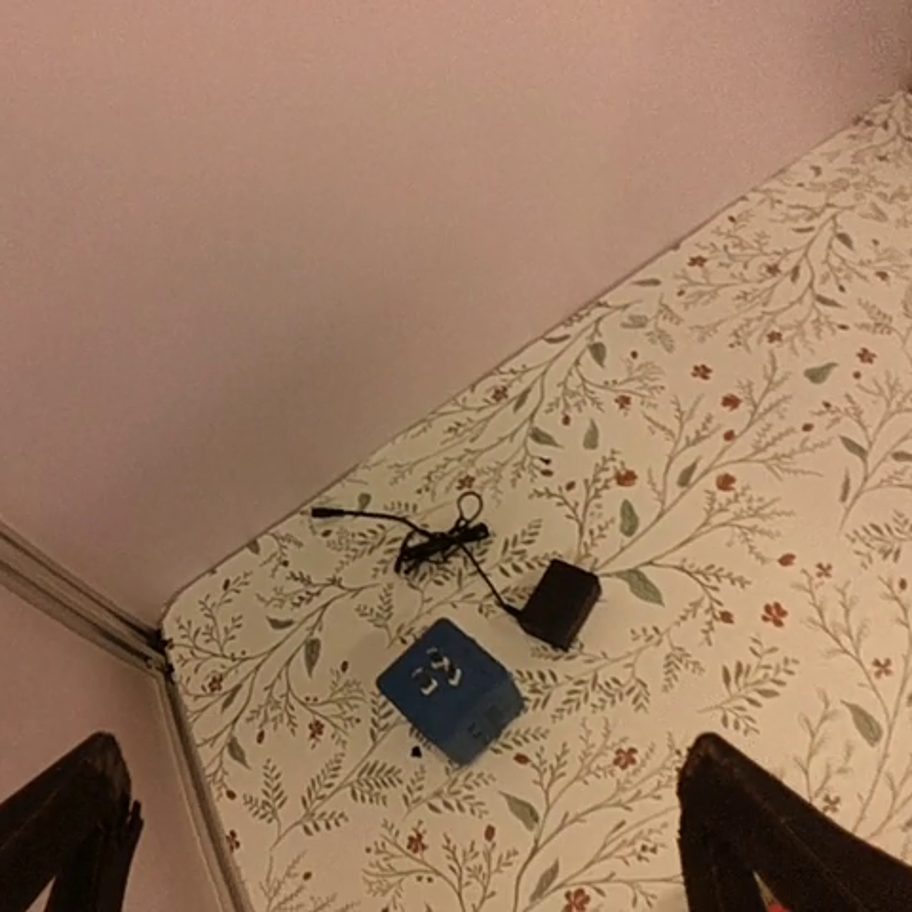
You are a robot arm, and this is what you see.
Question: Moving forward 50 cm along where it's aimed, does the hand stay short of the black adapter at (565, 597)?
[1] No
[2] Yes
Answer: [1] No

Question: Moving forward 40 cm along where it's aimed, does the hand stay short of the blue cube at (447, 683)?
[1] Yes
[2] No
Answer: [2] No

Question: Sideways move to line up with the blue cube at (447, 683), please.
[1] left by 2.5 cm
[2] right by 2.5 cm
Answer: [2] right by 2.5 cm

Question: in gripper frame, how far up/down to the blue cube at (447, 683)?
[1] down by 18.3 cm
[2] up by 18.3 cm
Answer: [1] down by 18.3 cm

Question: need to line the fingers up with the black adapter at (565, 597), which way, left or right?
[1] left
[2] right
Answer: [2] right

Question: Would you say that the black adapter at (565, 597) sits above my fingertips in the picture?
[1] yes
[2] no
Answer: [1] yes

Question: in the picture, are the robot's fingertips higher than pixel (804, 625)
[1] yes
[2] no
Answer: [2] no

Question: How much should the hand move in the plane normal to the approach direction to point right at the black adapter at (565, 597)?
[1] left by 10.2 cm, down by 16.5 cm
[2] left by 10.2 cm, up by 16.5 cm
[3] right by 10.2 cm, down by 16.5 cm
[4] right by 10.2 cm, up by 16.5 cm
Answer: [3] right by 10.2 cm, down by 16.5 cm

